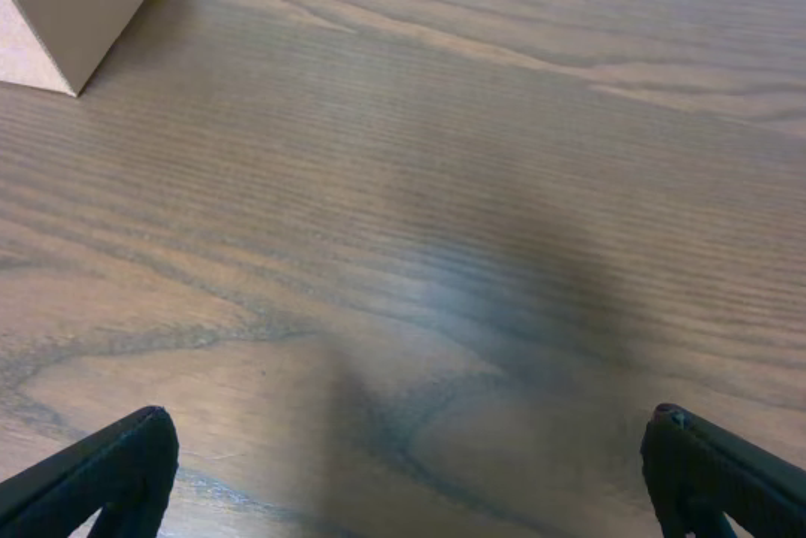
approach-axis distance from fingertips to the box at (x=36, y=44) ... 15.7 cm.
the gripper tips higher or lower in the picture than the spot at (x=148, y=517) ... Higher.
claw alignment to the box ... 16.2 cm left, then 7.3 cm up.
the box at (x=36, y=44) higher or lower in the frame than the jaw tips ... Higher.
